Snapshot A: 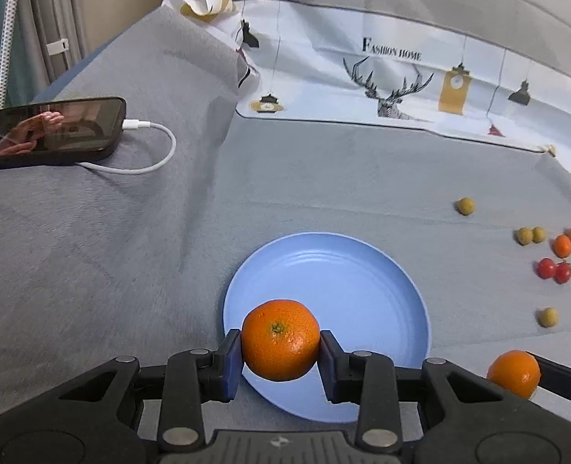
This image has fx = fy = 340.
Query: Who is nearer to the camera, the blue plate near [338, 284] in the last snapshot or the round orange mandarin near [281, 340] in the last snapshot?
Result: the round orange mandarin
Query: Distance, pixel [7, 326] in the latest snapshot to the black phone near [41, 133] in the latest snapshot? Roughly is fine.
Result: about 154 millimetres
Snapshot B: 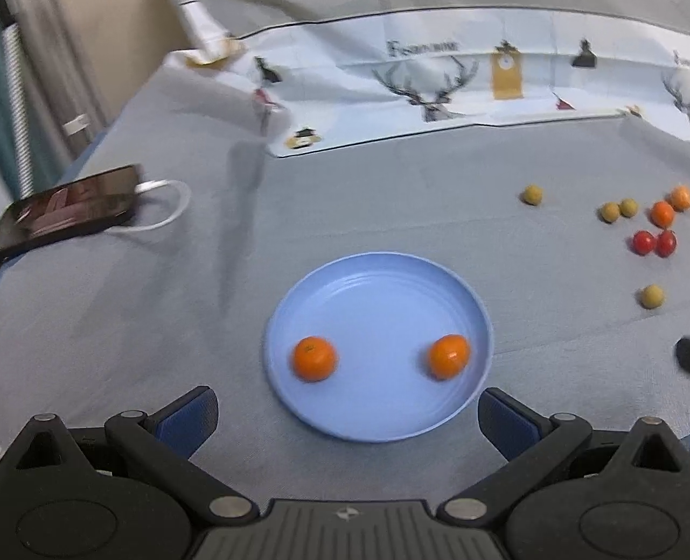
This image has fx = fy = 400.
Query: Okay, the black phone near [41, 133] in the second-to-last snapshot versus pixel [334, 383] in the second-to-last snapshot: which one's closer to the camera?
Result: pixel [334, 383] in the second-to-last snapshot
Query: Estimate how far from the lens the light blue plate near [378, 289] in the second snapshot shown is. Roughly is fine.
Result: about 403 millimetres
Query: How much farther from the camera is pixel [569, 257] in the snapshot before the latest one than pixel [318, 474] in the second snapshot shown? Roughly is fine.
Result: 145 millimetres
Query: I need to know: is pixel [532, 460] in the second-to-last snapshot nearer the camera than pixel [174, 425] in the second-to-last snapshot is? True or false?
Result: true
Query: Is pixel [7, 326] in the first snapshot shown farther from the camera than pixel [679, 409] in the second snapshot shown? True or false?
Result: false
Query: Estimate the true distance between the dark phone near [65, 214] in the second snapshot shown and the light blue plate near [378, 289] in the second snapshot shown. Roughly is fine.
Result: about 306 millimetres
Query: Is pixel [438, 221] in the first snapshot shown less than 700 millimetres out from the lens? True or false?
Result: true
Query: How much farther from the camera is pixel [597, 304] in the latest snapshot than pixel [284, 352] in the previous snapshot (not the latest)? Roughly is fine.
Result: 246 millimetres
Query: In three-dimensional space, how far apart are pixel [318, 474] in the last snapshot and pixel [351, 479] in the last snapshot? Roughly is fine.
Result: about 27 millimetres
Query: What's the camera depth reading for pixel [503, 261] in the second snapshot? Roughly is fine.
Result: about 426 millimetres
